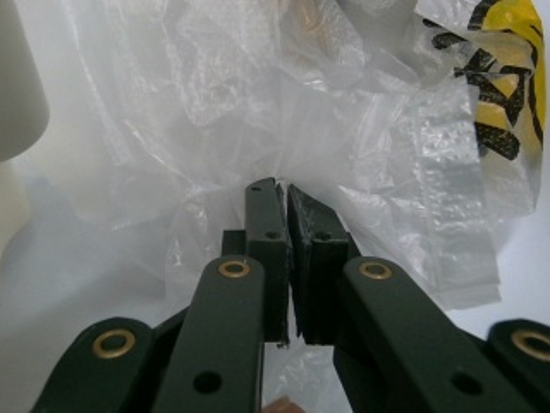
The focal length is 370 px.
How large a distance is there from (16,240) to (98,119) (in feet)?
0.15

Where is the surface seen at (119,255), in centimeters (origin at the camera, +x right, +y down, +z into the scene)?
(-4.4, 1.4, 10.3)

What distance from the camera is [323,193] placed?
0.10 m

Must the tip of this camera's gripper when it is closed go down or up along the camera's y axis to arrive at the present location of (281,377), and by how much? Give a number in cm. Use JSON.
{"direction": "down", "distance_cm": 3.4}

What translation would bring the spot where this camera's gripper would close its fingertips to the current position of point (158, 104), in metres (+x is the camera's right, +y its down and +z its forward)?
(-0.040, -0.042, 0.010)

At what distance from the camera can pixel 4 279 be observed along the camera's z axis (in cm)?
9.4

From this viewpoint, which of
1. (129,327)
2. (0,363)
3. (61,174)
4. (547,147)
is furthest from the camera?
(547,147)

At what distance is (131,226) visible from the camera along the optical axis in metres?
0.10

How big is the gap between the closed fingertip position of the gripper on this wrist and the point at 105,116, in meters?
0.07

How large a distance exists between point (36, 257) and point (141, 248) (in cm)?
3.1

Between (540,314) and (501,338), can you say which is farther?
(540,314)

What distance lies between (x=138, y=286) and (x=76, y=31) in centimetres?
11.0

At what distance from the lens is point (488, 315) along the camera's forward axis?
114 millimetres

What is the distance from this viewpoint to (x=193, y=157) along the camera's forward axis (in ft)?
0.38

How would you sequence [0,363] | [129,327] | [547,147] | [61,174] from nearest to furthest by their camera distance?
[129,327]
[0,363]
[61,174]
[547,147]

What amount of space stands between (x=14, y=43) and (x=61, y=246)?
6.9 centimetres

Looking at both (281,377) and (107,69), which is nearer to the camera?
(281,377)

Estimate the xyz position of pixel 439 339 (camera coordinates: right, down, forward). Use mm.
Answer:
(22, 18, 52)

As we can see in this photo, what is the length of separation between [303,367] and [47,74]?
0.436 feet

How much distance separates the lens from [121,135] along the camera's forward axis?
116mm

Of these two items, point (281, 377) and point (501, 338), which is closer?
point (501, 338)

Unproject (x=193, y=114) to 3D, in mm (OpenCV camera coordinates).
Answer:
(-27, -30, 121)

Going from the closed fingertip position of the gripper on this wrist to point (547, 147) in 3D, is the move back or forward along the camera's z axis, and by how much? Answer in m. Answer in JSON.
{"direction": "forward", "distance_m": 0.060}

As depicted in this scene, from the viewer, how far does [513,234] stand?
0.468 feet

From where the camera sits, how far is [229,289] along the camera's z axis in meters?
0.06

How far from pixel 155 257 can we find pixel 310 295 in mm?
45

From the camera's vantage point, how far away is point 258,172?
0.11m
